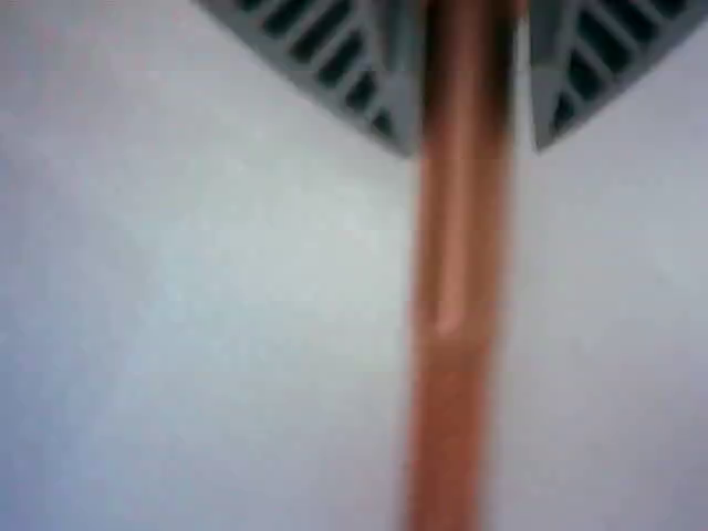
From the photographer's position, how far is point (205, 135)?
5.77 inches

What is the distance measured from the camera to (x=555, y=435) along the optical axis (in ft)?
0.481

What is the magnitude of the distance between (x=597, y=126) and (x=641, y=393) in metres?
0.072

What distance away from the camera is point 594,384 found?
13.8cm

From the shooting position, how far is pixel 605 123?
11.7 centimetres

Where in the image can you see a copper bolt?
(459, 311)

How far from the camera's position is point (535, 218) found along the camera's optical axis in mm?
129

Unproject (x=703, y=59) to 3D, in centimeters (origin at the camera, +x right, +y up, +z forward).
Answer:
(7.8, 4.3, 10.8)

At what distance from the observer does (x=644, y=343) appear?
0.431 ft

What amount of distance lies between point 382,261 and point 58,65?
0.374ft

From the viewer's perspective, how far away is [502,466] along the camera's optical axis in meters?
0.155

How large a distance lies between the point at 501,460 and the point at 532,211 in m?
0.078

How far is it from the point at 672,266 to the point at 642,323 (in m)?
0.017

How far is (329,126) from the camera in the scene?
0.135m

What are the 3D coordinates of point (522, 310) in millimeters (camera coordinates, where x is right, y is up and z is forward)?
(49, -14, 138)
